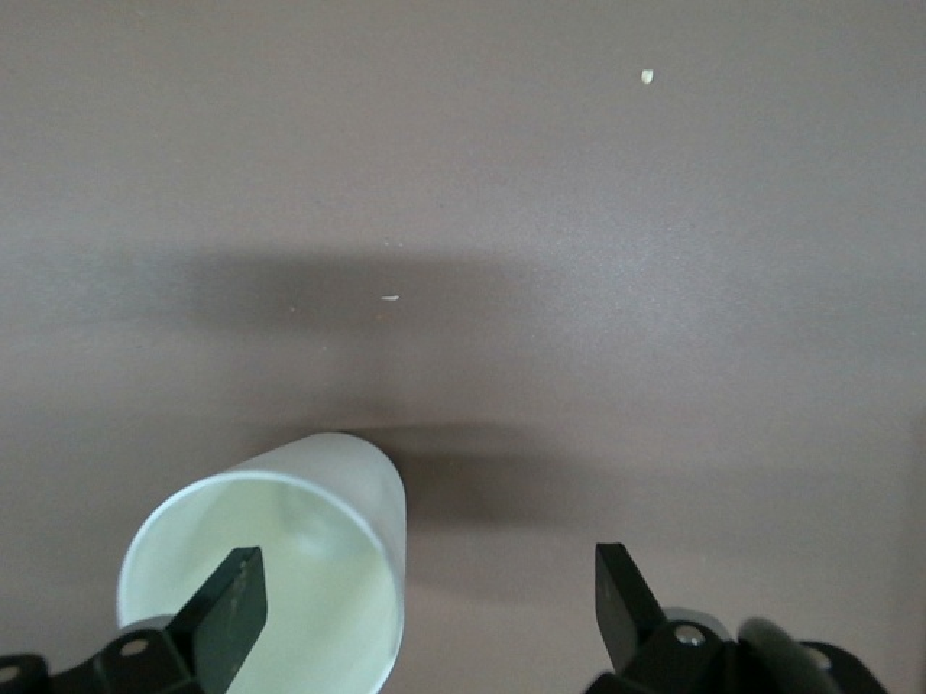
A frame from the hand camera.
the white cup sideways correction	left: 3 cm
